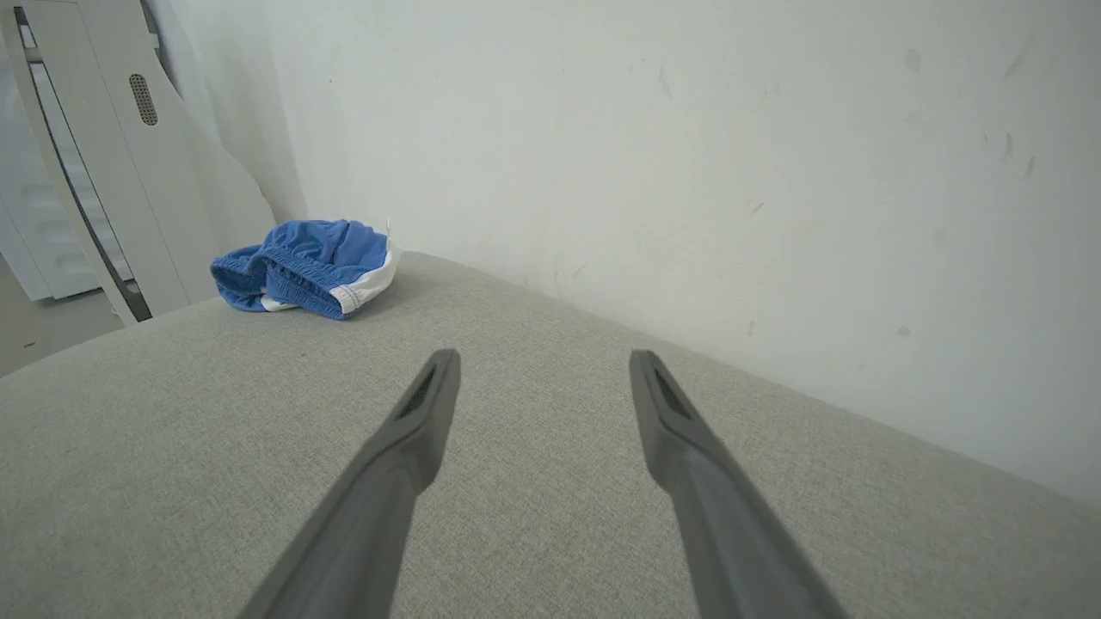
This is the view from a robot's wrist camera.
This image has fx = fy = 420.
- Set the gripper width for the garment: how wide is it in cm? Answer in JSON.
- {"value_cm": 8.7}
- For this image, determine the depth of the garment. Measure in cm. Answer in JSON.
- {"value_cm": 39.1}
